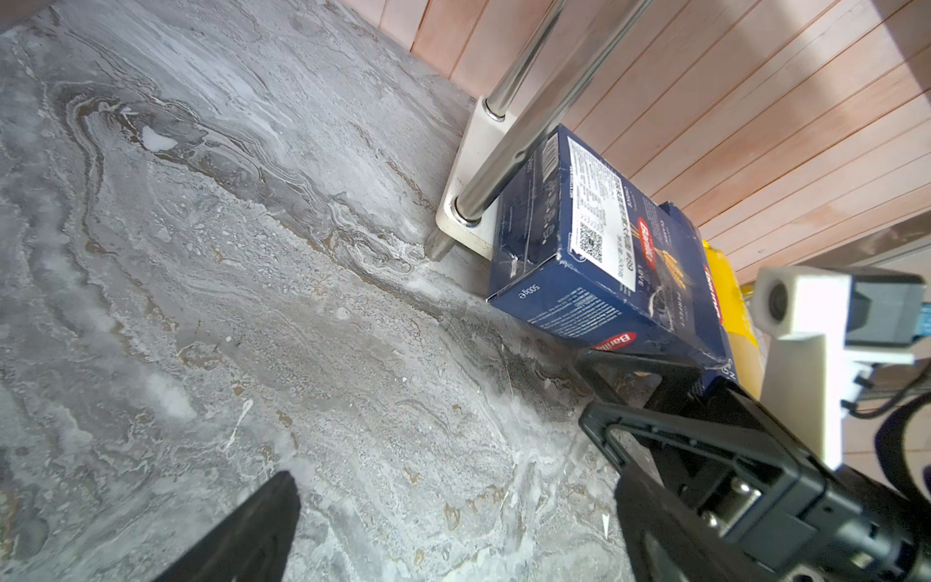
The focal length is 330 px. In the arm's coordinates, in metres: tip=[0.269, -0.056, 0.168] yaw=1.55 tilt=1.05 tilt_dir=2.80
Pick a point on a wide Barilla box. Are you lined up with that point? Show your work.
Wide Barilla box: pixel (599, 263)
Where the gripper would land if lowered straight down: (339, 492)
Gap right in the picture: about 0.119 m
Gap up in the picture: about 0.124 m
Picture right, in the arm's axes = (cos(yaw), sin(yaw)) = (cos(1.55), sin(1.55)) = (0.021, 1.000)
Picture up, in the arm's axes = (-sin(yaw), cos(yaw)) = (-1.000, 0.021)
Move = gap right * picture right + gap up * picture up = 0.119 * (0.021, 1.000) + 0.124 * (-1.000, 0.021) = (-0.122, 0.122) m
New position = tip + move = (0.269, -0.056) + (-0.122, 0.122) = (0.147, 0.066) m
Distance to move = sqrt((-0.122)^2 + 0.122^2) = 0.173 m
Lined up (within 0.02 m)? 0.173 >= 0.02, so no
